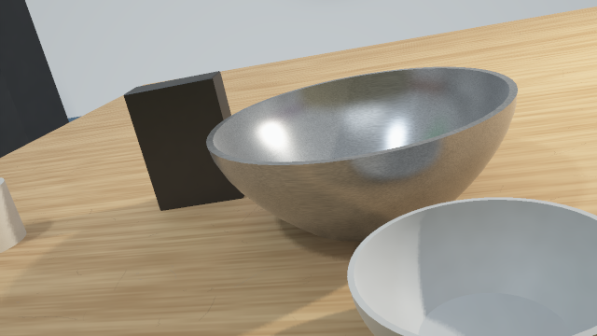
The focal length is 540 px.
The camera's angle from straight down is 70°.
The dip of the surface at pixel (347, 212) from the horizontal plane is 55°.
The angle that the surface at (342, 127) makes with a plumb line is 35°.
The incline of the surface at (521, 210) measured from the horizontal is 82°.
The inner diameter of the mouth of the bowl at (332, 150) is 184 millimeters.
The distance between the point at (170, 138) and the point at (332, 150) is 125 millimeters.
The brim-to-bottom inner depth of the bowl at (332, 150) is 64 millimeters.
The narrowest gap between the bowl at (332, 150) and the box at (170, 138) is 13 millimeters.
